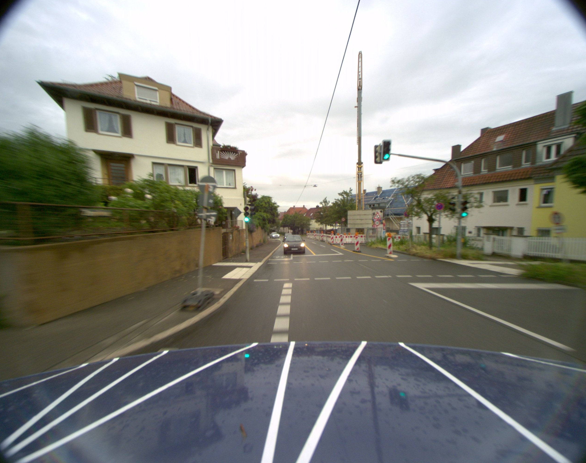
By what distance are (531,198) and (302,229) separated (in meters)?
59.2

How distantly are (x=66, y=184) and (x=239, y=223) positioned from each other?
1302 centimetres

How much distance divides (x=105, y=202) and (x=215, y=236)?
17.5ft

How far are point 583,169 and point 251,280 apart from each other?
1035 cm

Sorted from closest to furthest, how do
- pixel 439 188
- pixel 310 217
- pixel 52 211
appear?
pixel 52 211 < pixel 439 188 < pixel 310 217

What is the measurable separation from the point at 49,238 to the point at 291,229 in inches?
2997

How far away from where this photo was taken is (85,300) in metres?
4.04

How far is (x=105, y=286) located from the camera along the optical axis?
177 inches

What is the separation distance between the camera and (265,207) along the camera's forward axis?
103ft

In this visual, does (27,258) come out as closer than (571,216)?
Yes

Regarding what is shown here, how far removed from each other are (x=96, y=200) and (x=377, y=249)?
61.6 ft

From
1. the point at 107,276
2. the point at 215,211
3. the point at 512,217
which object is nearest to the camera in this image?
the point at 107,276

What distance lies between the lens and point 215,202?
1038 centimetres

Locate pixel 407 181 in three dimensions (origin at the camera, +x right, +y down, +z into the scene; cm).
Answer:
(703, -304, 1301)

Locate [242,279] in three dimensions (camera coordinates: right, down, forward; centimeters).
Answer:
(-187, 181, 786)

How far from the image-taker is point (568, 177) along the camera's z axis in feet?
20.1

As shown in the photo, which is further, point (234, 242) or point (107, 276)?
point (234, 242)

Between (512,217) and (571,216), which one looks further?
(512,217)

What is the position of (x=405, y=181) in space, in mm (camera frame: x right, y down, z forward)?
(7054, -3090, 13263)

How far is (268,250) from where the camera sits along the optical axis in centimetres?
1953

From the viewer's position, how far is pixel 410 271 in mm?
8869

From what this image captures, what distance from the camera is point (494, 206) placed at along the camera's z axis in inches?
699

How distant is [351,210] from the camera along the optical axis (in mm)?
34464
